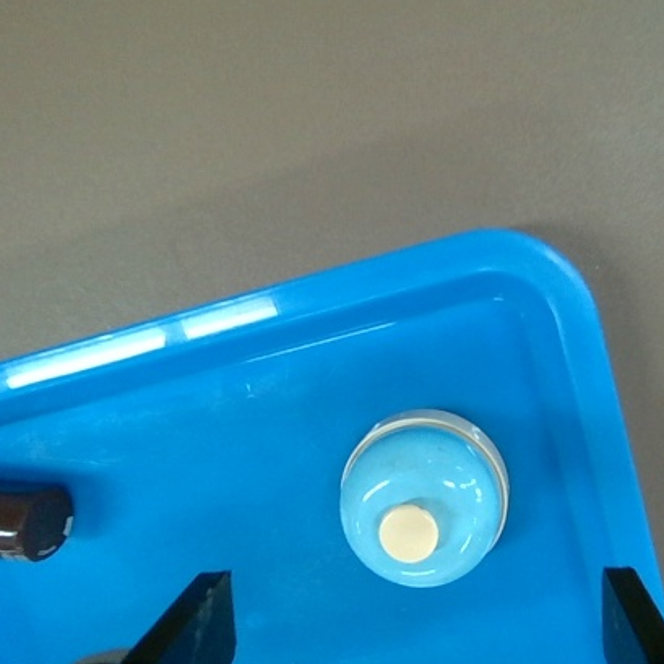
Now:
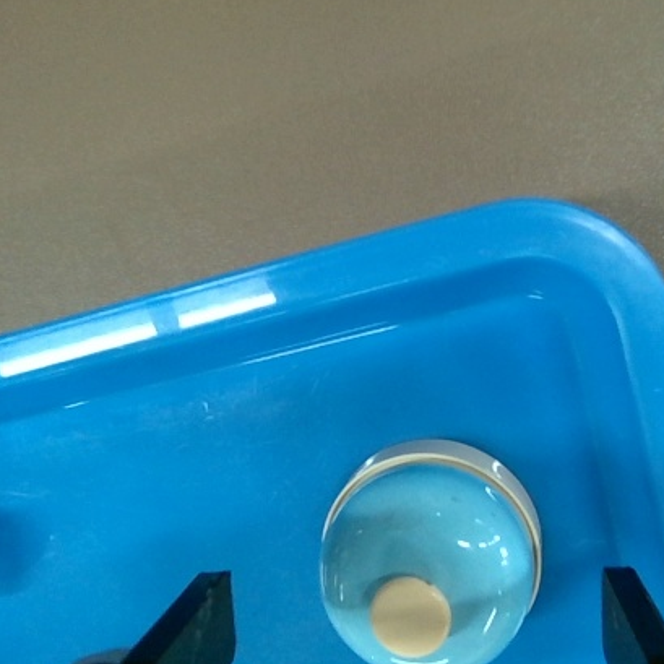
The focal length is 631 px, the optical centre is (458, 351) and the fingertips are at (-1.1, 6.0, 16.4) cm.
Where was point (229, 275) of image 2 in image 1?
[264, 288]
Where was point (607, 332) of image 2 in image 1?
[549, 326]
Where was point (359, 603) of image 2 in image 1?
[370, 527]
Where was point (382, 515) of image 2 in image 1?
[386, 464]
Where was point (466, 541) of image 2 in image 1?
[450, 481]
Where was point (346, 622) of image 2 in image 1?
[361, 543]
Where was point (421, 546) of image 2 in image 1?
[415, 484]
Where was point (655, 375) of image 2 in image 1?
[583, 358]
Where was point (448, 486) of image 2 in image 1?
[436, 441]
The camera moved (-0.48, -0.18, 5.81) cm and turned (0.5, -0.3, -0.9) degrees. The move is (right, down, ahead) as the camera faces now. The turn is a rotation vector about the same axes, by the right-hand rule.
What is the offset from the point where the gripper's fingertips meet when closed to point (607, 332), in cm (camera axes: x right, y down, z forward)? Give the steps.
In image 1: (549, 326)
Lens distortion: small
With the camera's turn undone = (549, 326) rotated by (-0.5, 0.3, 0.9) degrees = (553, 333)
Shift in x = 553 - 607 = -54 px
Pixels from centre = 553 - 458 = 95 px
Depth = (focal length × move right - pixels from centre × move ahead) / shift = (631 × (-0.48) - 95 × 5.81) / (-54) = (-302.88 - 551.95) / (-54) = -854.83 / (-54) = 15.8 cm
Right of the camera = (x - centre x) × depth / focal length = (607 - 458) × 15.8 / 631 = 3.7 cm
Down from the camera = (y - centre y) × depth / focal length = (332 - 351) × 15.8 / 631 = -0.5 cm
From the fingertips = (right, down, depth) - fingertips = (3.7, -0.5, 15.8) - (-1.1, 6.0, 16.4) = (4.8, -6.5, -0.6) cm
Between the fingers? no
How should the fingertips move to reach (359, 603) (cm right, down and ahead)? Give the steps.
In image 1: (370, 527)
Lens distortion: small
With the camera's turn undone = (370, 527) rotated by (-0.5, 0.3, 0.9) degrees = (370, 531)
Shift in y = 531 - 603 = -72 px
Pixels from centre = 531 - 351 = 180 px
Depth = (focal length × move down - pixels from centre × move ahead) / shift = (631 × (-0.18) - 180 × 5.81) / (-72) = (-113.58 - 1045.8) / (-72) = -1159.38 / (-72) = 16.1 cm
Right of the camera = (x - centre x) × depth / focal length = (359 - 458) × 16.1 / 631 = -2.5 cm
Down from the camera = (y - centre y) × depth / focal length = (603 - 351) × 16.1 / 631 = 6.4 cm
From the fingertips = (right, down, depth) - fingertips = (-2.5, 6.4, 16.1) - (-1.1, 6.0, 16.4) = (-1.4, 0.4, -0.3) cm
Between the fingers? yes
